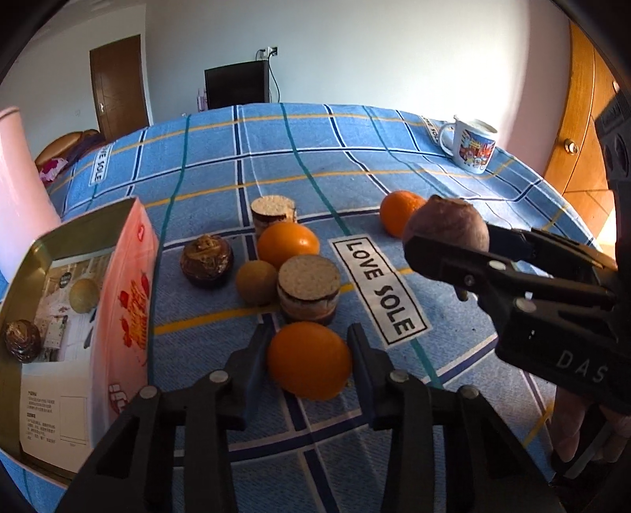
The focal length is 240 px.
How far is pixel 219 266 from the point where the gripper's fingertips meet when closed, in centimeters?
6.8

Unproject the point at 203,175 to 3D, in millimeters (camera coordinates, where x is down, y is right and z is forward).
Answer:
(-117, -130, 261)

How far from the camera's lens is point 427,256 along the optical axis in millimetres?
102

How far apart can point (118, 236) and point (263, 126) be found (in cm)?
25.8

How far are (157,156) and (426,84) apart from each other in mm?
1229

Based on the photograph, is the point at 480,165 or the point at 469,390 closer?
the point at 469,390

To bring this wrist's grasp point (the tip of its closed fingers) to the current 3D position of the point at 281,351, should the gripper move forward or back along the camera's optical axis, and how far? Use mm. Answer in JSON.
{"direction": "back", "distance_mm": 35}

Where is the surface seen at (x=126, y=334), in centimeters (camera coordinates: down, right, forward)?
(3.4, -9.5, 9.7)

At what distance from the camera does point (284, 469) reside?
3.17 inches

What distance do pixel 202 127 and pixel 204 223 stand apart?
21.1 cm

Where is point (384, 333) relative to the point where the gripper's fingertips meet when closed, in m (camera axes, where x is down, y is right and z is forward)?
(0.003, 0.045, 0.003)

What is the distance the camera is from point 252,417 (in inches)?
2.73

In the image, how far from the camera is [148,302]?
137 mm

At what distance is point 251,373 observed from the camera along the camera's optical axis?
79mm

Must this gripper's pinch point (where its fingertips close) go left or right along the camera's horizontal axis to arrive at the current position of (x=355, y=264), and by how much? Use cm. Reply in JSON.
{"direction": "right", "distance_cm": 3.4}

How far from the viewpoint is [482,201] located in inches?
10.36

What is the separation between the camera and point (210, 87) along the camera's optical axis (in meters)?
1.43

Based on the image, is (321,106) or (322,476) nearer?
(322,476)

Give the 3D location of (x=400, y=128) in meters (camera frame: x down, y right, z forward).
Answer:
(-0.263, 0.170, 0.369)

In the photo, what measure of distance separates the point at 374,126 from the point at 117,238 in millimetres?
410

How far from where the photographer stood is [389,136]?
35.8cm

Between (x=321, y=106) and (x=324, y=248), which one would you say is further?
(x=321, y=106)

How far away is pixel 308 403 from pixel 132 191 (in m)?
0.32

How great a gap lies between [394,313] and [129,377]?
0.16 m

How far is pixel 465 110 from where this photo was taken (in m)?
0.87

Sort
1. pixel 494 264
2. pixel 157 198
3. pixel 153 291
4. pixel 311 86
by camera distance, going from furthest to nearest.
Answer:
pixel 311 86 → pixel 157 198 → pixel 153 291 → pixel 494 264

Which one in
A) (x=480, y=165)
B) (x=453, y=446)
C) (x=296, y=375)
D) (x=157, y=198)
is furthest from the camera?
(x=480, y=165)
